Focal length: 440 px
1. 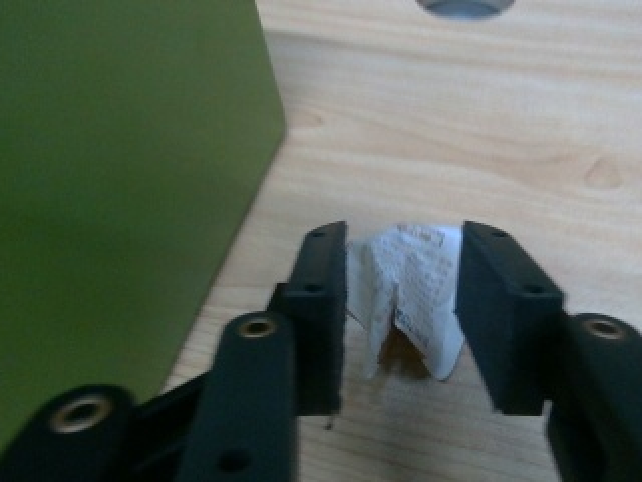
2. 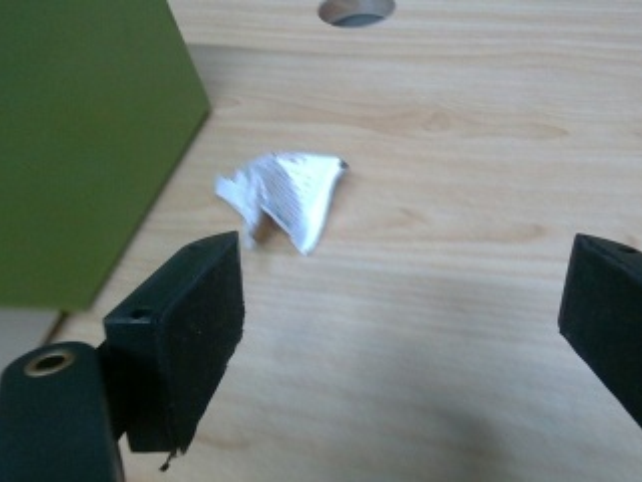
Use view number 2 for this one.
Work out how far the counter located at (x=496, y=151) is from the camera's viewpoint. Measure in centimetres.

18.9 cm

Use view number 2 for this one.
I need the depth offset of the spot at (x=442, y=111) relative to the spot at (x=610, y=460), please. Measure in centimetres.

9.7 cm

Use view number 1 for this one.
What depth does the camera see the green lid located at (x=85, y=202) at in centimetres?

8.8 cm

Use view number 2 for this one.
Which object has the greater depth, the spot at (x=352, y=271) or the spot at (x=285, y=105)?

the spot at (x=285, y=105)

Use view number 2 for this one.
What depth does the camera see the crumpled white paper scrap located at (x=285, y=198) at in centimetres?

17.3 cm

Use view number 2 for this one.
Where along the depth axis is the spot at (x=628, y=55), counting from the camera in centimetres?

21.7 cm

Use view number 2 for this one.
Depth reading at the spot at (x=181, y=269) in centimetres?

8.3 cm

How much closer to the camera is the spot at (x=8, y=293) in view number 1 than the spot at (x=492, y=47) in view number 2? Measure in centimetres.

15.9 cm

